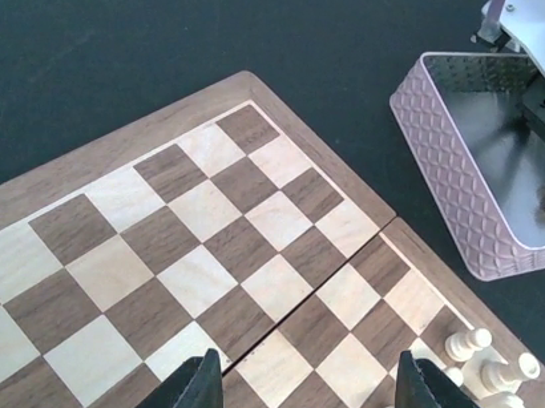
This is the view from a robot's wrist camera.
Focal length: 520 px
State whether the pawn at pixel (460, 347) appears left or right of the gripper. right
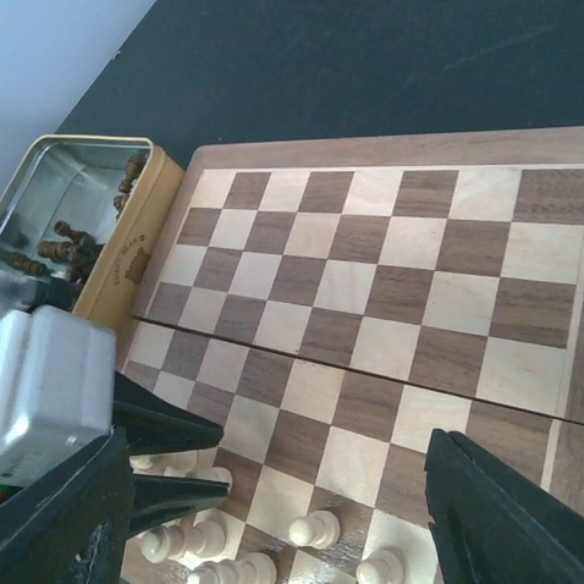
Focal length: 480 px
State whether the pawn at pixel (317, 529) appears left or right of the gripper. right
